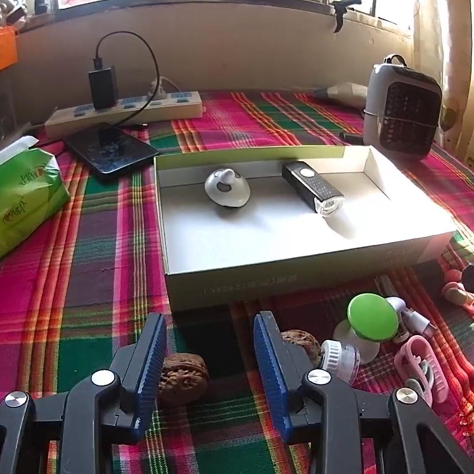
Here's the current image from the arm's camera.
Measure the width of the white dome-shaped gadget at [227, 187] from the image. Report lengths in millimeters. Close to 40 millimeters.
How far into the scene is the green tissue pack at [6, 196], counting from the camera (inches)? It's 8.7 inches away.
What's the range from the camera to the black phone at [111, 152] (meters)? 0.330 meters, roughly.
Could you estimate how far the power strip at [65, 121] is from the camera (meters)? Looks like 0.396 meters.
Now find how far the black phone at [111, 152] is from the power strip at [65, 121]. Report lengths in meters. That's roughly 0.148 meters.
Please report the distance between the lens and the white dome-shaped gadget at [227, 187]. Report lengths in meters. Maybe 0.252 meters.
